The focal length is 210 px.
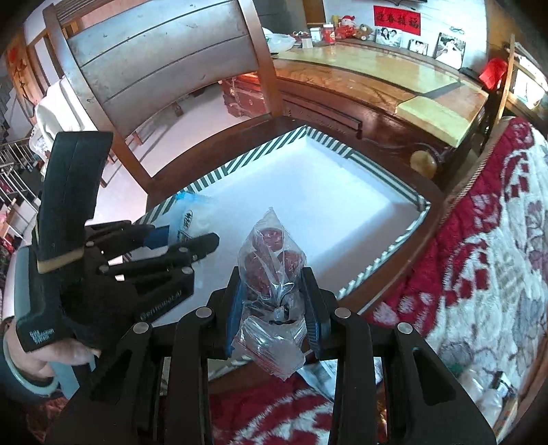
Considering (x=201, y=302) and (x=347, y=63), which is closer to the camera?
(x=201, y=302)

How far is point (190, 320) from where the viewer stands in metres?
0.072

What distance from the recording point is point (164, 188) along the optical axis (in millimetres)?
346

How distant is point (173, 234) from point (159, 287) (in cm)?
7.7

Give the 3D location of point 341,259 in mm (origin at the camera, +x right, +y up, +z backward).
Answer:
(71, -35, -204)

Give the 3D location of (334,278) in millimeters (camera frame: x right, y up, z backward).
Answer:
(61, -52, -194)

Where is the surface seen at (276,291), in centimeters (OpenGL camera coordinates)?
(0.3, -3.5, -10.6)

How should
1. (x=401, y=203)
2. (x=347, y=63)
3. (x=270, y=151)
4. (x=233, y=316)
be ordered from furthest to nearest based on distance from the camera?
1. (x=347, y=63)
2. (x=270, y=151)
3. (x=401, y=203)
4. (x=233, y=316)

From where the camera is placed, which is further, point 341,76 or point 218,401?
point 341,76

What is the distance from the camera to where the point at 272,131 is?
382mm

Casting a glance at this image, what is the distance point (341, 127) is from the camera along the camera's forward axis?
598 mm

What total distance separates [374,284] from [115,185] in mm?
1687

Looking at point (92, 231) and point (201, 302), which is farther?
point (201, 302)

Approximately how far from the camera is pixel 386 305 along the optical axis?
18.4 centimetres

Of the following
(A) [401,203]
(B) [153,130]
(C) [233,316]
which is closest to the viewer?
(C) [233,316]

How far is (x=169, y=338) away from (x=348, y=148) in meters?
0.274

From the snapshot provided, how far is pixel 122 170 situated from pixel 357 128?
1.647 meters

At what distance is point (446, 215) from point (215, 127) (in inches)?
56.98

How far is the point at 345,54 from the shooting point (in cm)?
70.5

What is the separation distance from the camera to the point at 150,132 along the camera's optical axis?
1.610 meters

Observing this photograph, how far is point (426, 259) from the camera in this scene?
20.1 centimetres

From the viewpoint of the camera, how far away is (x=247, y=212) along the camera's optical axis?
0.264 m

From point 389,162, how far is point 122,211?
136.4 cm
